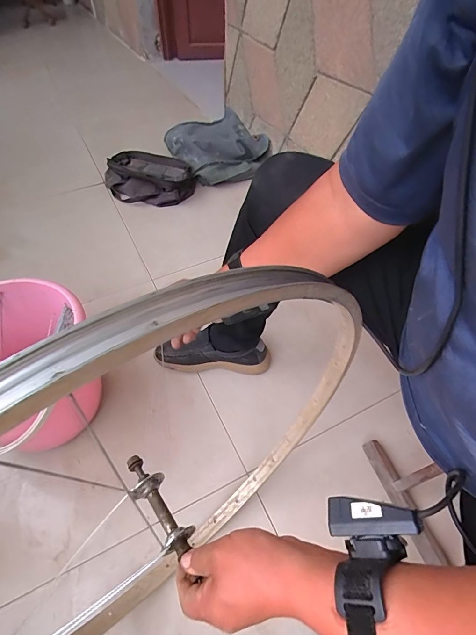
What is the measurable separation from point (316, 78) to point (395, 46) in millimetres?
260

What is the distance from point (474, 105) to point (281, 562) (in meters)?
0.33

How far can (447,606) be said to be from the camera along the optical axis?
213 mm

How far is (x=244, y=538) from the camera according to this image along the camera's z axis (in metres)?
0.31

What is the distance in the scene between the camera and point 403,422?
0.73 m

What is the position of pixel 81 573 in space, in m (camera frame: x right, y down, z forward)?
(-0.262, 0.428, 0.577)

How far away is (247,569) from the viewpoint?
0.928 feet

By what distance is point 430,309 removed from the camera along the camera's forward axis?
27.5 cm

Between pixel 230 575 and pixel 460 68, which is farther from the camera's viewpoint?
pixel 230 575

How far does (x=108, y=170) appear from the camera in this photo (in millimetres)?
1308

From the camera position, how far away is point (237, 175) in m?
1.33

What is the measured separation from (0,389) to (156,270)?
3.001 ft

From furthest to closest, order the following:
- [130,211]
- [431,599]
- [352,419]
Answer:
[130,211] > [352,419] > [431,599]

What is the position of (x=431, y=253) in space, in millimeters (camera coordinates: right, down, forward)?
(157, -52, 280)

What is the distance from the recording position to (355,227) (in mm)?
342

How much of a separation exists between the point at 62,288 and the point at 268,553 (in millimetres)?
532

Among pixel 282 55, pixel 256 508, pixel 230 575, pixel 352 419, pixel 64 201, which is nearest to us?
pixel 230 575

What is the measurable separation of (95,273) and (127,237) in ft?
0.60

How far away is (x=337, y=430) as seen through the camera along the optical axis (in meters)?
0.74

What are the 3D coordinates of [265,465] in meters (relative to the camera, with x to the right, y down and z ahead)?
(0.050, 0.268, 0.624)

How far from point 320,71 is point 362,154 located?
0.85m

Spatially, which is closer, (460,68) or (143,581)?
(460,68)

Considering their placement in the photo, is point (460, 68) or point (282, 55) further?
point (282, 55)
